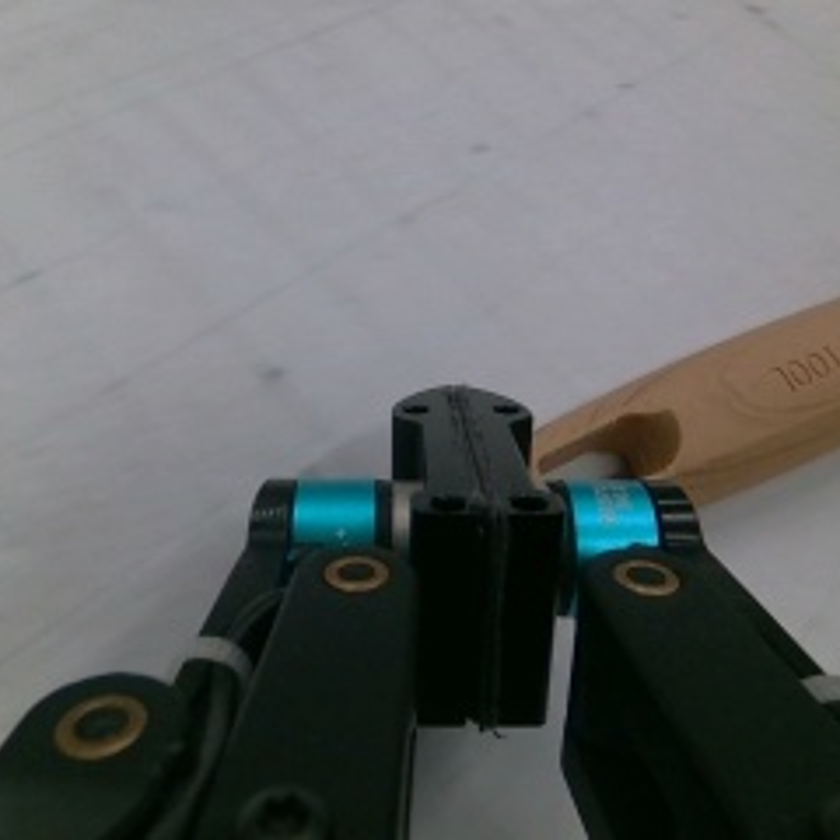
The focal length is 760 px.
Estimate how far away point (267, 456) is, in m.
0.11
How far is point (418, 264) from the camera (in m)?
0.14
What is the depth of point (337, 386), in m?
0.12
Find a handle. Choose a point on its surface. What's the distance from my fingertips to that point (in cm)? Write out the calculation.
Where the fingertips would meet: at (446, 470), depth ≈ 11.4 cm
Handle: at (827, 369), depth ≈ 12.3 cm
Ahead = object depth - fingertip depth = 12.3 - 11.4 = 0.9 cm
Right of the fingertips ≈ 6.3 cm
Down from the fingertips ≈ -1.6 cm
Distance = √(ahead² + right² + down²) = √(0.9² + 6.3² + (-1.6)²) = 6.6 cm
